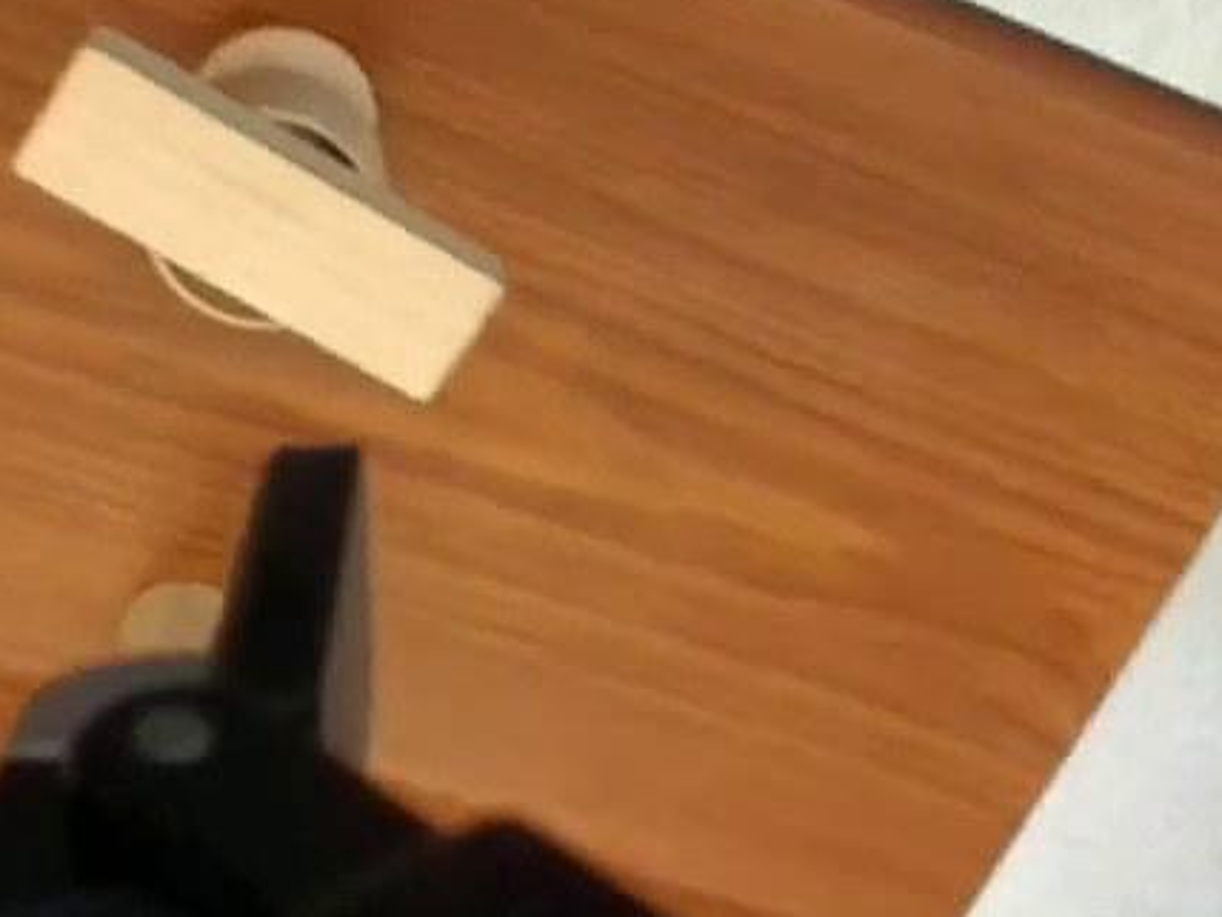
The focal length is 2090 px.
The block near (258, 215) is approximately 3 centimeters in width.
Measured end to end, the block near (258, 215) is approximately 9 centimeters.
